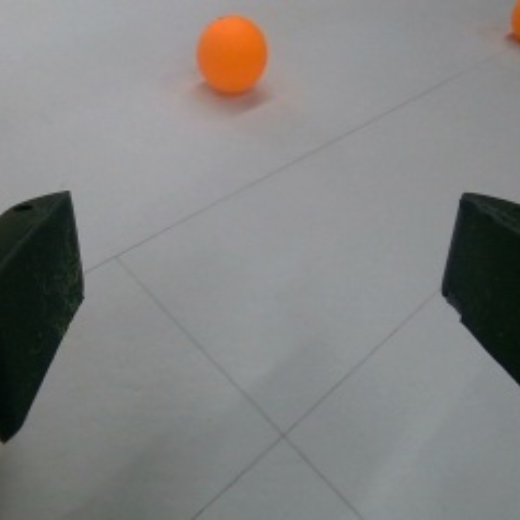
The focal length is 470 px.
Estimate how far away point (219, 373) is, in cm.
15.2
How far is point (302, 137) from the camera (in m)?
0.25
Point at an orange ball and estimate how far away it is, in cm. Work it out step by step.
Pixel: (232, 42)
Endpoints: (198, 54), (265, 54)
Size in the image = 265 - 198 = 67 px
True size ≈ 3.6 cm
Distance from the camera = focal length * true size / size in the image = 470 * 3.6 / 67 = 25.3 cm
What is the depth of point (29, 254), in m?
0.08
